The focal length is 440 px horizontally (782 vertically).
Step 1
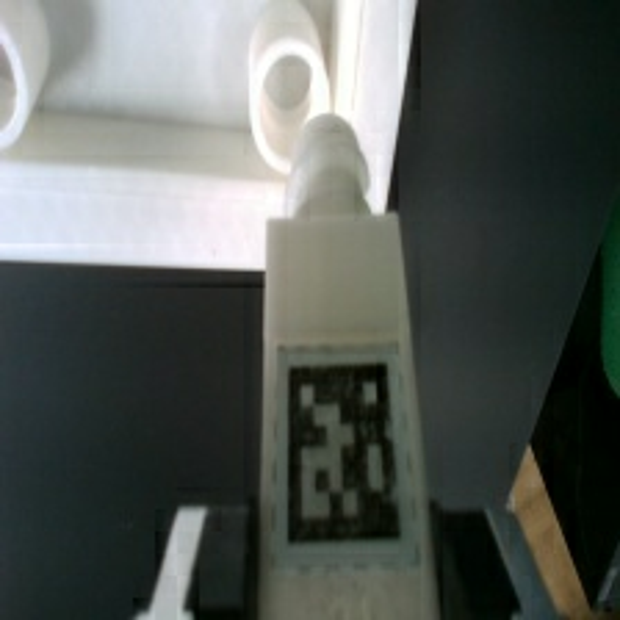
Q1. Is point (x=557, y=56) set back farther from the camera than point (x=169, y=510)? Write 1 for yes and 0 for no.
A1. 0

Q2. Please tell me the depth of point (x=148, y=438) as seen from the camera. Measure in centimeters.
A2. Roughly 27.0 cm.

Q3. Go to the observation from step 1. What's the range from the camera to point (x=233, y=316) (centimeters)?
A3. Roughly 24.7 cm.

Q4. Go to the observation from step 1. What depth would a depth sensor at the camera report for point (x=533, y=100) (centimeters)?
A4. Roughly 22.2 cm.

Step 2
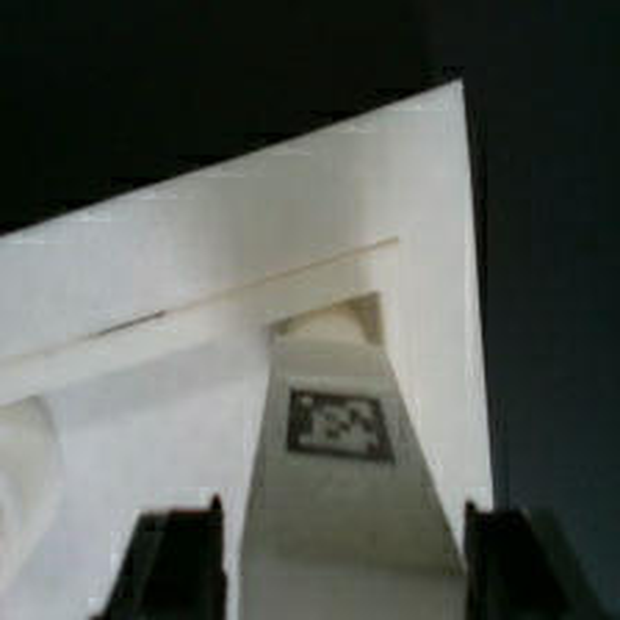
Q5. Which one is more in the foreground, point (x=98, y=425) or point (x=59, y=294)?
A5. Point (x=59, y=294).

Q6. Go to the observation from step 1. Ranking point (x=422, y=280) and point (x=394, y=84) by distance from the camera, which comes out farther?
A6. Point (x=422, y=280).

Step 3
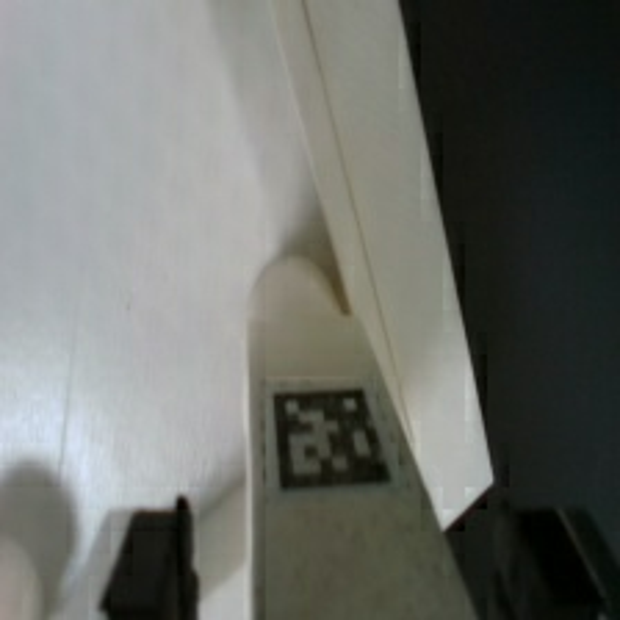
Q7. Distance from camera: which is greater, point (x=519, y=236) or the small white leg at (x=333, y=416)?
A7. Point (x=519, y=236).

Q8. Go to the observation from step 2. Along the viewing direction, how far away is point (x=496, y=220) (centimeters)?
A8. Roughly 14.7 cm.

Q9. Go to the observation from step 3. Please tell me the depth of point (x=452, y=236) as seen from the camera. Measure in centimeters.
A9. Roughly 14.9 cm.

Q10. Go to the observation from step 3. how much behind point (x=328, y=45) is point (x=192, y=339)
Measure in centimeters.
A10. Roughly 3.4 cm.

